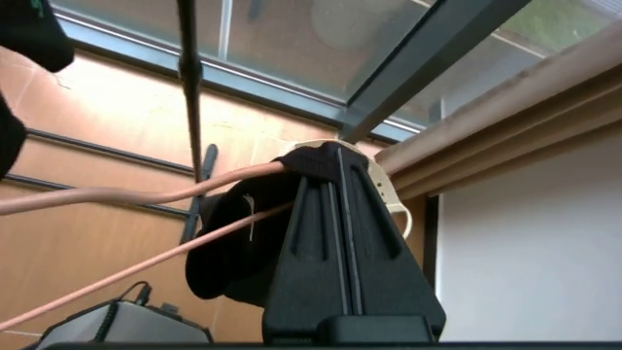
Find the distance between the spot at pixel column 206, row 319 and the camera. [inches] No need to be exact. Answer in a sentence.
The spot at pixel column 206, row 319 has a depth from the camera of 43 in.
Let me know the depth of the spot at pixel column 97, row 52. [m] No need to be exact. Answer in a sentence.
The distance from the camera to the spot at pixel column 97, row 52 is 1.23 m.
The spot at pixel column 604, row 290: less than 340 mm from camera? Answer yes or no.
no
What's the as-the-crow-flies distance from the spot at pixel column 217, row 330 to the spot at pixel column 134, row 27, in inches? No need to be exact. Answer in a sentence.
In the real scene, the spot at pixel column 217, row 330 and the spot at pixel column 134, row 27 are separated by 46 in, point to point.
